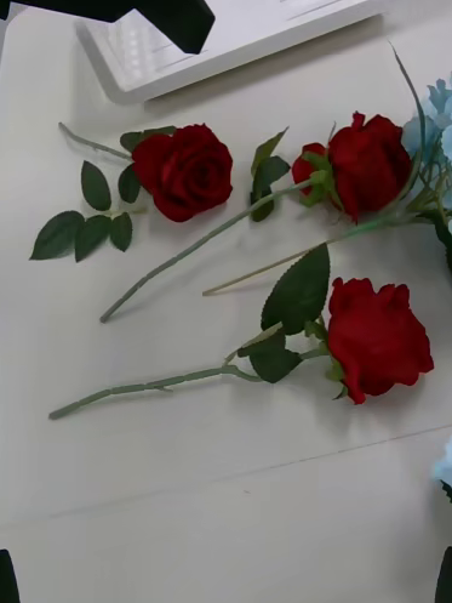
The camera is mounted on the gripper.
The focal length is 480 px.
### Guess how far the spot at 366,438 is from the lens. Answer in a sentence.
The spot at 366,438 has a depth from the camera of 0.329 metres.

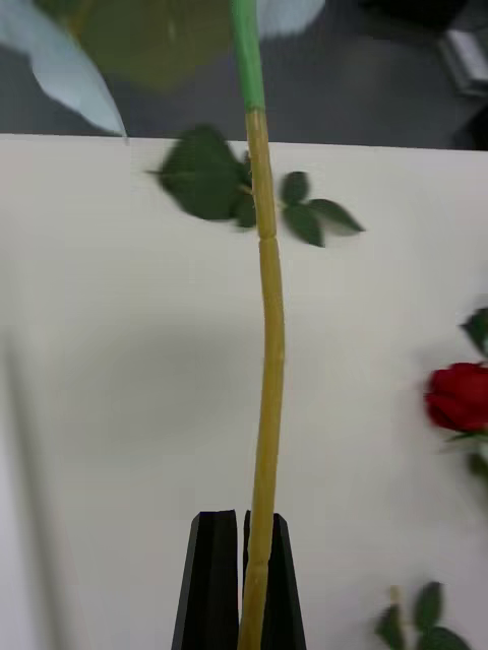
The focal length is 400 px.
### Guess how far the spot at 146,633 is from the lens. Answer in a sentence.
The spot at 146,633 has a depth from the camera of 0.252 metres.

